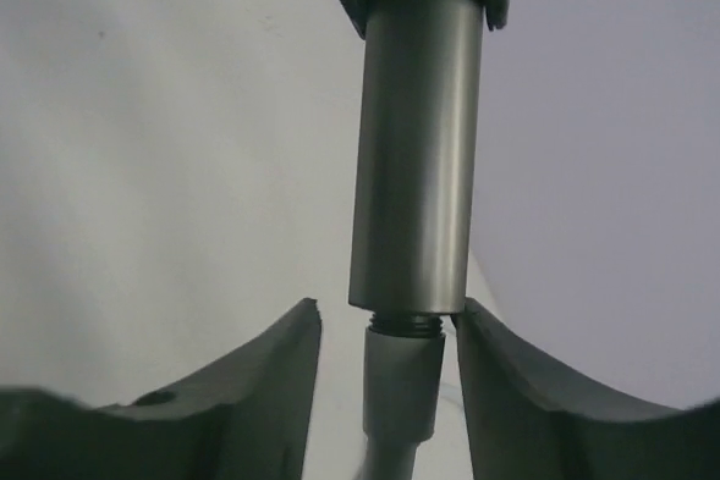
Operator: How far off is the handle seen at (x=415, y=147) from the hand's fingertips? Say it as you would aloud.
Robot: five centimetres
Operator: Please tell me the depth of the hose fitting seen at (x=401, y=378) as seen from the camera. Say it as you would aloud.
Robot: thirteen centimetres
